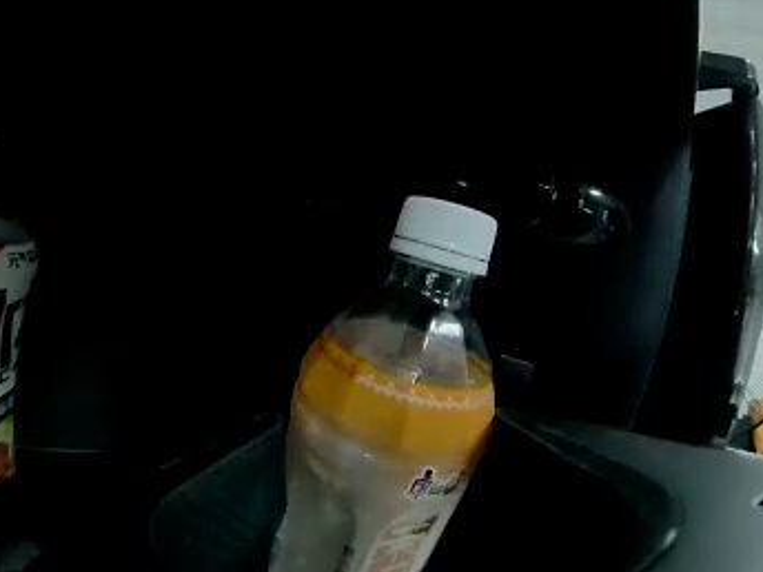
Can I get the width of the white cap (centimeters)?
1.7
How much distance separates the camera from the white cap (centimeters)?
8.7
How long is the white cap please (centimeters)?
2.7
